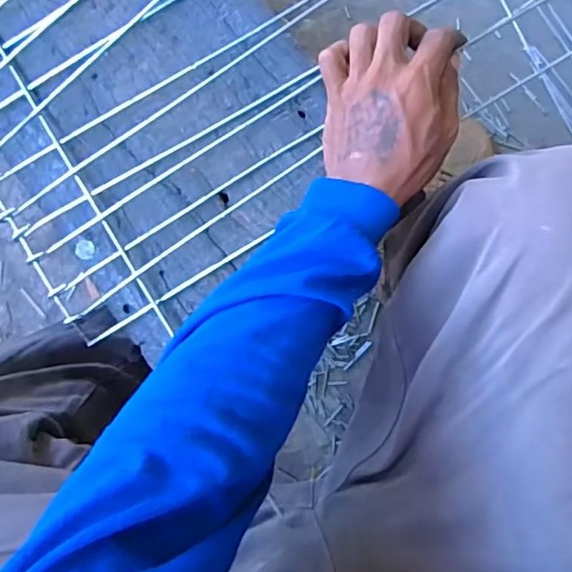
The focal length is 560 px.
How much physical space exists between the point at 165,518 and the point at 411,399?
0.20 meters

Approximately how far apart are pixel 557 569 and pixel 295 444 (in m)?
0.53

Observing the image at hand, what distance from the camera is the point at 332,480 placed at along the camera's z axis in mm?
450

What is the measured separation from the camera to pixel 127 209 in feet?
1.44

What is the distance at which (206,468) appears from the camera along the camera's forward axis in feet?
0.93

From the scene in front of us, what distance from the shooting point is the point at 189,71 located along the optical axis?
0.42m

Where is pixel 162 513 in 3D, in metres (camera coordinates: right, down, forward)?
(-0.053, 0.095, 0.268)

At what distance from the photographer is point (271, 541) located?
41.6cm

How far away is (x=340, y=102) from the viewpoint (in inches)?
14.97

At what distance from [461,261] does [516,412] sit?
0.09 metres

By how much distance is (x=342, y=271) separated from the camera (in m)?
0.33

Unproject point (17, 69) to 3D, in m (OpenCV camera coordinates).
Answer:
(-0.221, -0.182, 0.445)

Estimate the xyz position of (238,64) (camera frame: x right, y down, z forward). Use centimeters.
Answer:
(-3.7, -17.9, 42.2)

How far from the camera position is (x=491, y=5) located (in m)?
0.76

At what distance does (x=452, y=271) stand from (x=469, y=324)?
0.04 metres

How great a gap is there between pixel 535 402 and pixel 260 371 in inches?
6.23

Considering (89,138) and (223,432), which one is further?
(89,138)

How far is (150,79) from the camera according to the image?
436 millimetres

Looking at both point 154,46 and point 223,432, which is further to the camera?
point 154,46
